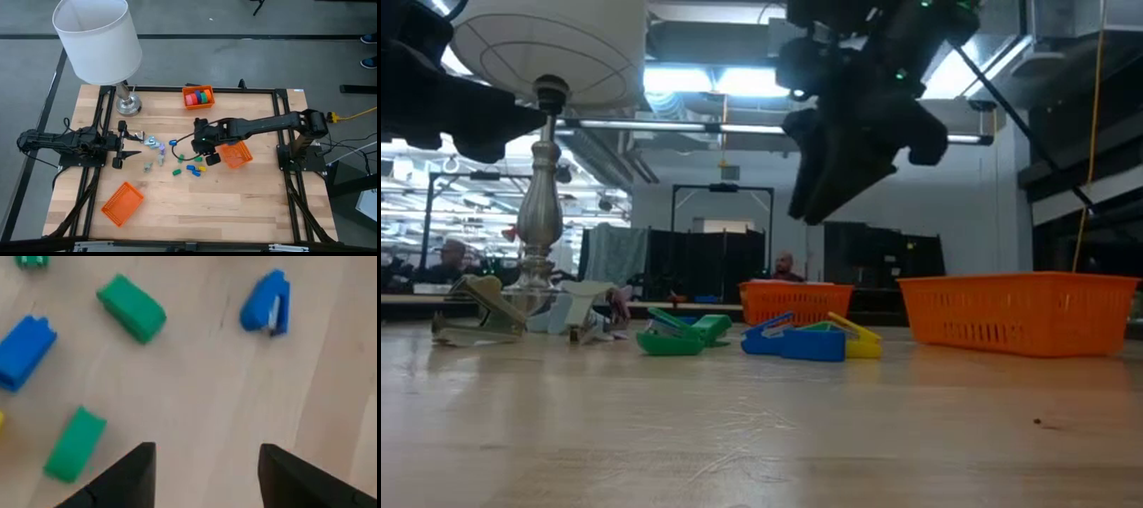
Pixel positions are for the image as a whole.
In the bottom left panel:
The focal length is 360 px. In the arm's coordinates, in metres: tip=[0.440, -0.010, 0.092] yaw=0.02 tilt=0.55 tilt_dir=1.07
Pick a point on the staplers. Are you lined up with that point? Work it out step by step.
Staplers: at (257, 307)
Where the gripper would land: (143, 451)
Gap right in the image ≈ 0.066 m
Gap up in the image ≈ 0.086 m
Image right, in the arm's axes = (cos(yaw), sin(yaw)) = (cos(0.02), sin(0.02)) = (1.000, 0.020)
Image up, in the arm's axes = (-sin(yaw), cos(yaw)) = (-0.020, 1.000)
Move = gap right * image right + gap up * image up = 0.066 * (1.000, 0.020) + 0.086 * (-0.020, 1.000) = (0.064, 0.087) m
Target = tip + move = (0.440, -0.010) + (0.064, 0.087) = (0.504, 0.077) m
Length of the move = sqrt(0.064^2 + 0.087^2) = 0.108 m
Lined up (within 0.02 m)? 0.108 >= 0.02, so no
